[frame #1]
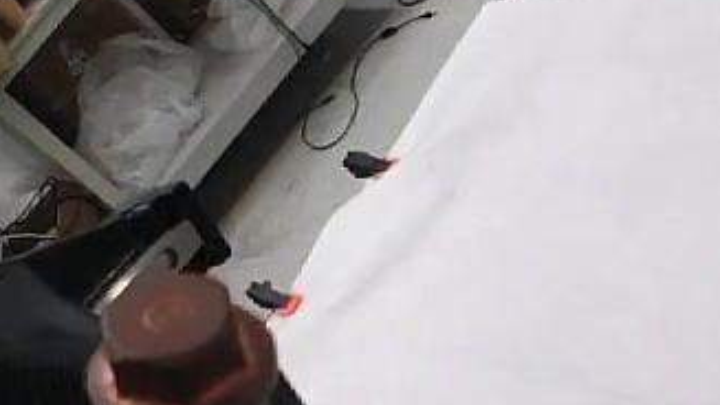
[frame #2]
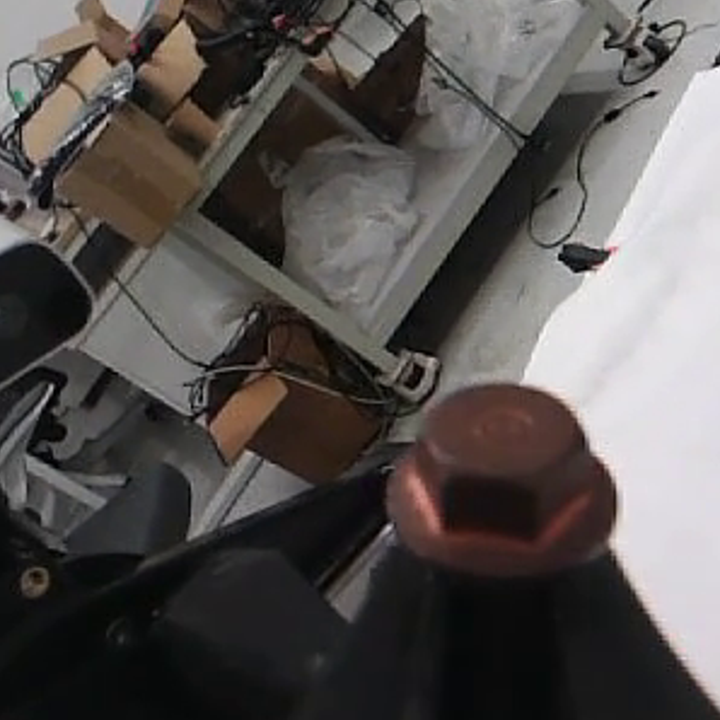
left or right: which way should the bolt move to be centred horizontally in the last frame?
left
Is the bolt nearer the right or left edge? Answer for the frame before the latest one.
left
